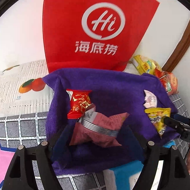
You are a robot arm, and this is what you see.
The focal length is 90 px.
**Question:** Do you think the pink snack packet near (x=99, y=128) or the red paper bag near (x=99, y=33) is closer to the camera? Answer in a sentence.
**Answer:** Of the pink snack packet near (x=99, y=128) and the red paper bag near (x=99, y=33), the shallower in depth is the pink snack packet.

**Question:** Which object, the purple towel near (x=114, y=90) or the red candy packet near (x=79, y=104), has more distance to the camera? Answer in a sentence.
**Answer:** Between the purple towel near (x=114, y=90) and the red candy packet near (x=79, y=104), the one lying at greater depth is the purple towel.

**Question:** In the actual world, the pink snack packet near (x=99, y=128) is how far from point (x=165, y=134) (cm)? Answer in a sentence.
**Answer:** The direct distance between the pink snack packet near (x=99, y=128) and point (x=165, y=134) works out to 21.6 cm.

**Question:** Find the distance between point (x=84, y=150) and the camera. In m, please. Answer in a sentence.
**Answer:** The z-distance from the camera to point (x=84, y=150) is 0.134 m.

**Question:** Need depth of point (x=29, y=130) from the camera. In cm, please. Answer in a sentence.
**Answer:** Point (x=29, y=130) sits 12.9 cm from the camera.

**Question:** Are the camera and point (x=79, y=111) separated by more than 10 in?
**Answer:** no

